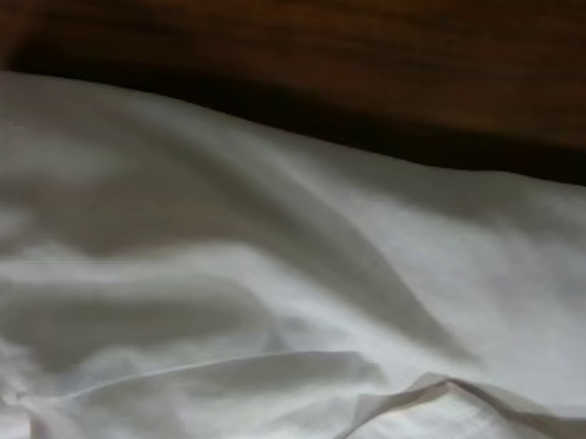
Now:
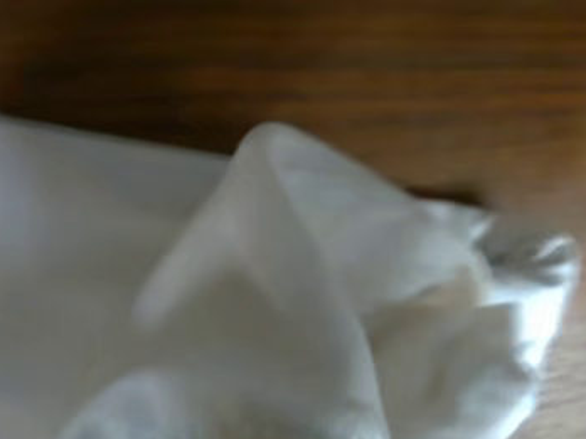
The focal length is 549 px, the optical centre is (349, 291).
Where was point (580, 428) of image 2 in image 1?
out of view
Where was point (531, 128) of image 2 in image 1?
out of view
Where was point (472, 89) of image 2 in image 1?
out of view
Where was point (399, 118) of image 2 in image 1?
out of view
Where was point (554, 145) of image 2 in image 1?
out of view
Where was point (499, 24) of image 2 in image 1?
out of view
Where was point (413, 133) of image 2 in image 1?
out of view
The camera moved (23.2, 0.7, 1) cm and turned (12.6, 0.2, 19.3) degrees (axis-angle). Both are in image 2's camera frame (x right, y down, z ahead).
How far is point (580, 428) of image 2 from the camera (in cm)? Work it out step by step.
In image 1: out of view, so can't triangulate
Depth by eye ~ 27.0 cm
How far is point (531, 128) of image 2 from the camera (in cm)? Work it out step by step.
In image 1: out of view, so can't triangulate
Depth by eye ~ 22.7 cm
